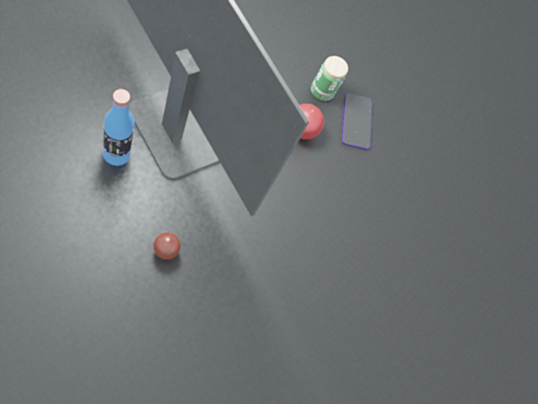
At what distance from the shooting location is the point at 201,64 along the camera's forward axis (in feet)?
3.98

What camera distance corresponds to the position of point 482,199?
162.5 cm

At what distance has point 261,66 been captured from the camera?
1.01m

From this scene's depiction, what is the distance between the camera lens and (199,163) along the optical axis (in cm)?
144.7

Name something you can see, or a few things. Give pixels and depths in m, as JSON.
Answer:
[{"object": "jar", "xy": [329, 78], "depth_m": 1.540}, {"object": "bottle", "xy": [118, 130], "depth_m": 1.277}]

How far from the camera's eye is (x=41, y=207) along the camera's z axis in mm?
1322

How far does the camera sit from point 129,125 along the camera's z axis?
1.28 m

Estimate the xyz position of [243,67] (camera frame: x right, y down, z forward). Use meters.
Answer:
(-0.043, -0.227, 1.069)

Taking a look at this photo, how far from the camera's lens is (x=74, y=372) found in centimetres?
120.6

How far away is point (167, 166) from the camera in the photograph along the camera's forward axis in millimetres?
1424

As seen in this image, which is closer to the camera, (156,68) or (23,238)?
(23,238)

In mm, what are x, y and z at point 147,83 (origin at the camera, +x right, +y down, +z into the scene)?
(-291, -283, 1511)

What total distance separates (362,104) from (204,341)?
74.2 centimetres

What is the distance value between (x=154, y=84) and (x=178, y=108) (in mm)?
220

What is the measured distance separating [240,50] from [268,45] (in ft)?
2.04

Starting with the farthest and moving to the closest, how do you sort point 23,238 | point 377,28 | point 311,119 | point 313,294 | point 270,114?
point 377,28 > point 311,119 > point 313,294 > point 23,238 > point 270,114

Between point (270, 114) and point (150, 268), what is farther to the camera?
point (150, 268)

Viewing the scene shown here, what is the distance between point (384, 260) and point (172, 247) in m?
0.50
